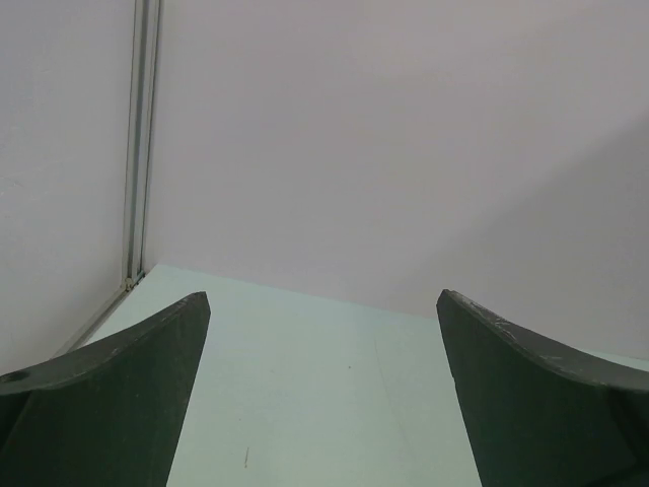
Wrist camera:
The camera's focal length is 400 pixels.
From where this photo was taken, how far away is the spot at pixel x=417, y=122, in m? Estimated at 0.676 metres.
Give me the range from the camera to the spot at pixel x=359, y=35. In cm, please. It's roughly 62.4 centimetres from the lens.
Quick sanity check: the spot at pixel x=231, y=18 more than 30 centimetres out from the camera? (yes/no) yes
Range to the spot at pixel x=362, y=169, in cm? Somewhere near 70.8 centimetres.
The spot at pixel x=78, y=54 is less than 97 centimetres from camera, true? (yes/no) yes
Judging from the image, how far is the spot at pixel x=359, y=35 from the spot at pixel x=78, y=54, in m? 0.396 metres or so.
